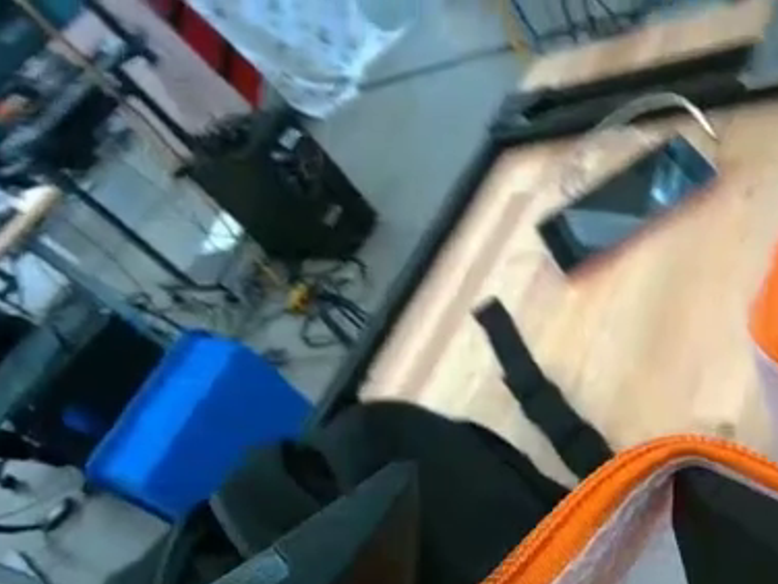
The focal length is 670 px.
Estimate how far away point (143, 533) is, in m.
2.341
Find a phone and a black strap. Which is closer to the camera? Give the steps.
Phone: at (599, 222), depth ≈ 57.2 cm
Black strap: at (572, 433), depth ≈ 45.9 cm
Depths: 45.9 < 57.2
Closer to the camera: black strap
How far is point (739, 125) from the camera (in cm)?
57.6
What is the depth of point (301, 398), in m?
1.707
